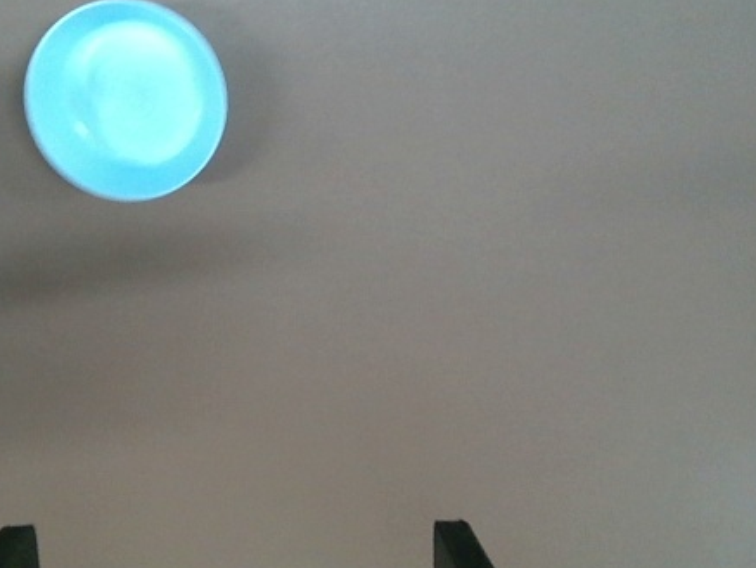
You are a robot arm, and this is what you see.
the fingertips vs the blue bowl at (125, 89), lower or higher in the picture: Lower.
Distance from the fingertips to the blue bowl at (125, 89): 349 millimetres.
